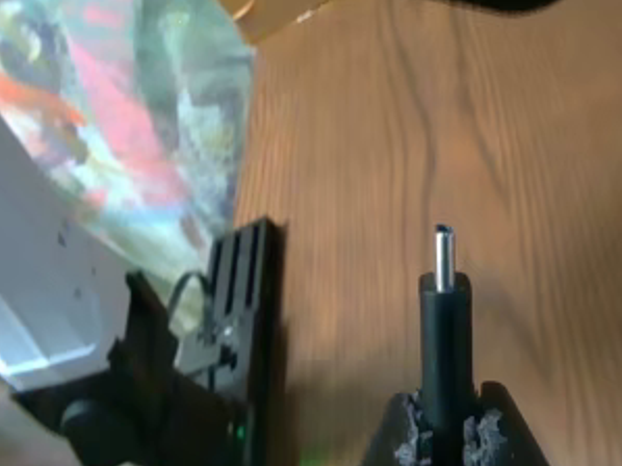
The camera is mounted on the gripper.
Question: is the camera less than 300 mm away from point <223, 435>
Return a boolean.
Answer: false

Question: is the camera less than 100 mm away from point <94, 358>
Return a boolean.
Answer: false

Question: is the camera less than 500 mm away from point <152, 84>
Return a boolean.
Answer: false

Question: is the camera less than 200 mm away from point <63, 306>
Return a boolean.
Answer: false

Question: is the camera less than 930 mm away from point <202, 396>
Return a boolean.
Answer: true

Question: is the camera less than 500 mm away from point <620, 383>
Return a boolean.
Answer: true

